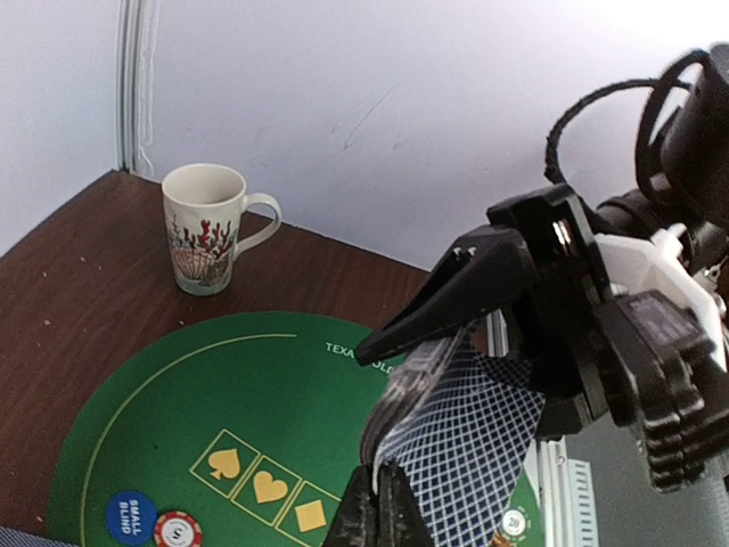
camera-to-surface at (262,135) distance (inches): 22.4
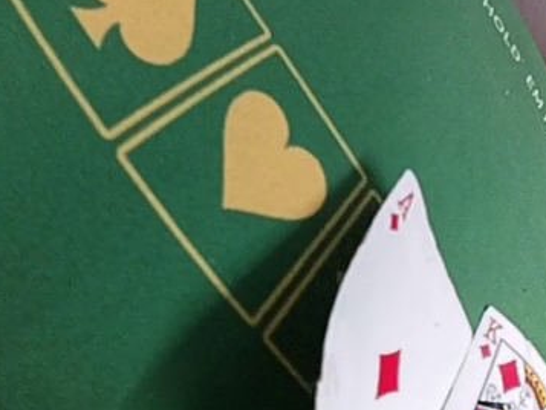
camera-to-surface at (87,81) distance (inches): 3.5
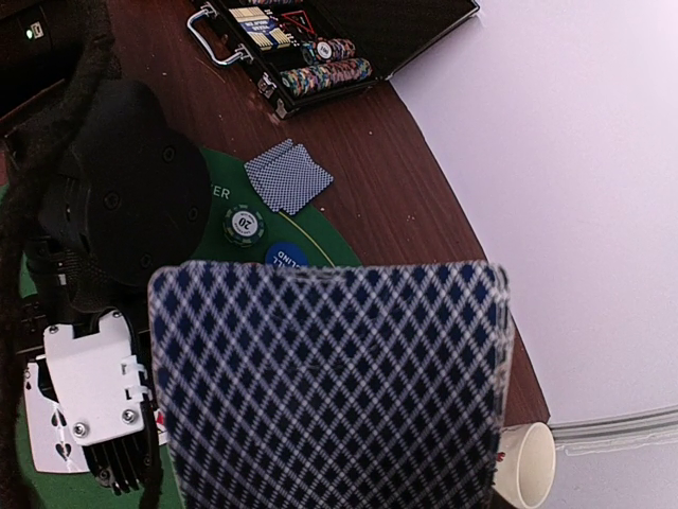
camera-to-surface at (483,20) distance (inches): 18.6
